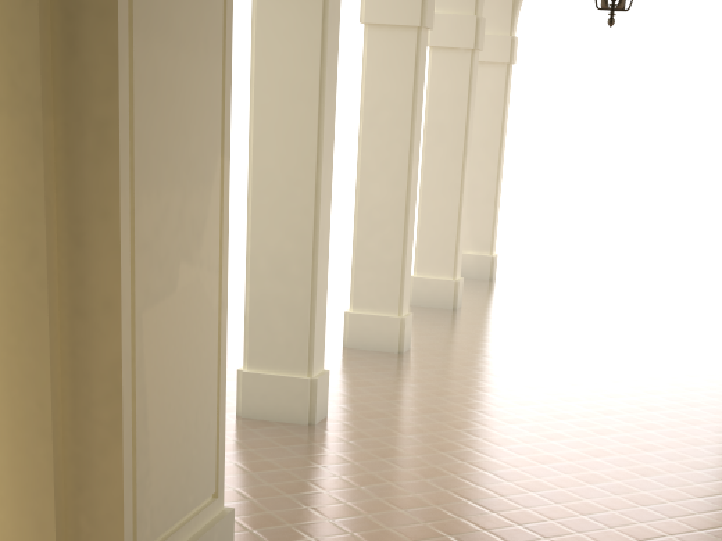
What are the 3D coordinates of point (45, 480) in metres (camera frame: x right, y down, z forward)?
(-1.47, 0.96, 5.65)

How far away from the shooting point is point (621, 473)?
32.6 ft

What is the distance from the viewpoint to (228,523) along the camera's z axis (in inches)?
276

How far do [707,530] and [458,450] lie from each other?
2.49m

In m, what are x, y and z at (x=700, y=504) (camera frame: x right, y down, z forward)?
(2.63, 1.76, 9.19)

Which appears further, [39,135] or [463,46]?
[463,46]

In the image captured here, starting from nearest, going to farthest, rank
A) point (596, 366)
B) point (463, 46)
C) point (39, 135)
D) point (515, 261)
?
point (39, 135) → point (596, 366) → point (463, 46) → point (515, 261)

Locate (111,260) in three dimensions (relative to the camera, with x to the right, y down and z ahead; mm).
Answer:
(-1093, -36, 5549)

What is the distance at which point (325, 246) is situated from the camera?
36.1ft

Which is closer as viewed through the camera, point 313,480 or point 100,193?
point 100,193

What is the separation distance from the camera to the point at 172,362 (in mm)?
6189

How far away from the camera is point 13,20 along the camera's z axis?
5.43 meters

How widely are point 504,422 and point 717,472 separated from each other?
2147mm

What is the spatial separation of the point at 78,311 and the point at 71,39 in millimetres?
1126

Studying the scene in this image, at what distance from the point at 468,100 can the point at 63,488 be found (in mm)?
13068

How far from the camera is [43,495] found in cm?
566

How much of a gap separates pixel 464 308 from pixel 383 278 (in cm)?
412

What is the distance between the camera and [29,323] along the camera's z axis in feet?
18.3

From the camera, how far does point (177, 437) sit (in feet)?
20.6

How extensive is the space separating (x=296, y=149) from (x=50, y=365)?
5372 mm

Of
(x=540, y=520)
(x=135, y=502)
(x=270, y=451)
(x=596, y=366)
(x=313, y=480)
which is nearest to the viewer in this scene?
(x=135, y=502)

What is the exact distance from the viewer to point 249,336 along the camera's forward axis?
36.0 feet

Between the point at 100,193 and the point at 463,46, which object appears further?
the point at 463,46
